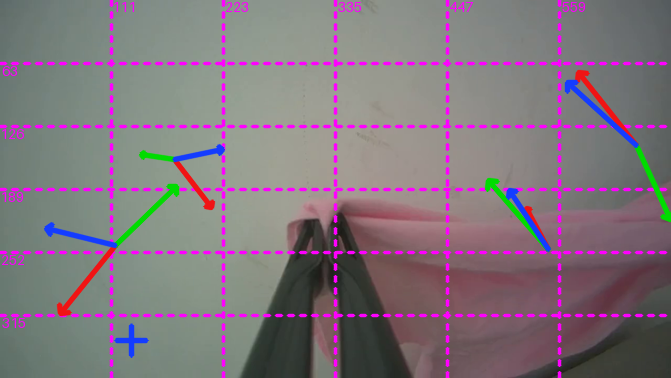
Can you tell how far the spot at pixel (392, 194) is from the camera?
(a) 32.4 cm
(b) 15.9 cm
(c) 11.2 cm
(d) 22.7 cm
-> d
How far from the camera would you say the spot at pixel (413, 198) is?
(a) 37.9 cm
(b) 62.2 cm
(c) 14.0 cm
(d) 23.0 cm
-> d
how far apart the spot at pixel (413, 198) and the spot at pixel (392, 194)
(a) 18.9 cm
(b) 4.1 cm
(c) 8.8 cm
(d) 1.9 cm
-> d
